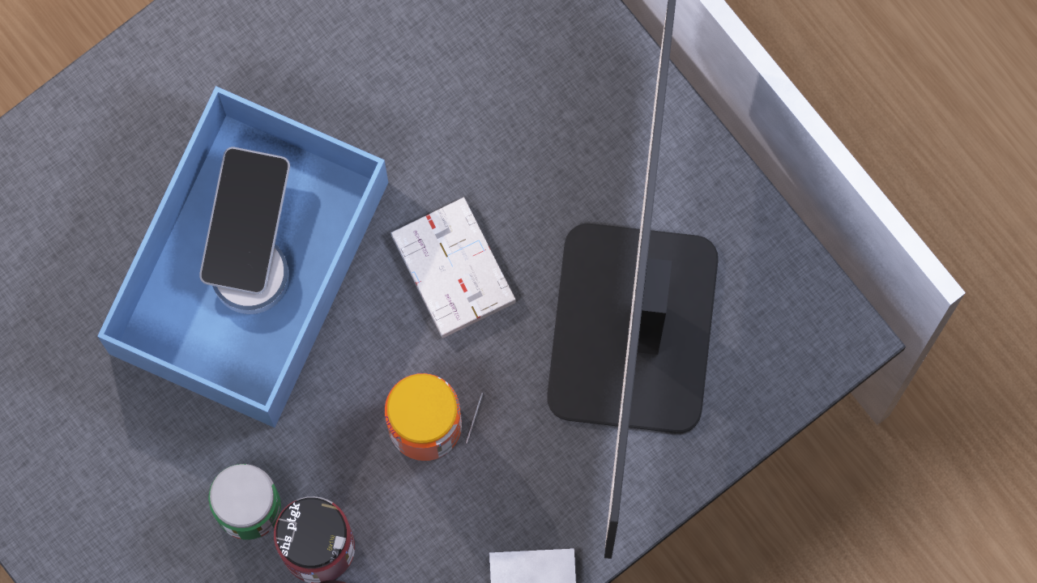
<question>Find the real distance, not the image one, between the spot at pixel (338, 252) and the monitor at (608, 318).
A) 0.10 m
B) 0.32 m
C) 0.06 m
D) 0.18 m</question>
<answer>B) 0.32 m</answer>
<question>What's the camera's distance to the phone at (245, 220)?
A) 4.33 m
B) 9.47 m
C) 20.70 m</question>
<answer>A) 4.33 m</answer>
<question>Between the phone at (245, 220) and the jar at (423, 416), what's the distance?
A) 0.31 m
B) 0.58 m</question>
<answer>A) 0.31 m</answer>
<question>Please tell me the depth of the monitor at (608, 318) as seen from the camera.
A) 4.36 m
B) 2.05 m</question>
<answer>A) 4.36 m</answer>
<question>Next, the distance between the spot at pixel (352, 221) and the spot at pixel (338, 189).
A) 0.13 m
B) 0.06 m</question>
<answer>A) 0.13 m</answer>
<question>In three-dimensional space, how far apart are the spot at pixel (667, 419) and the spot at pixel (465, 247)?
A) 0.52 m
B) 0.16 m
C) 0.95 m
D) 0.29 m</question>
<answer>D) 0.29 m</answer>
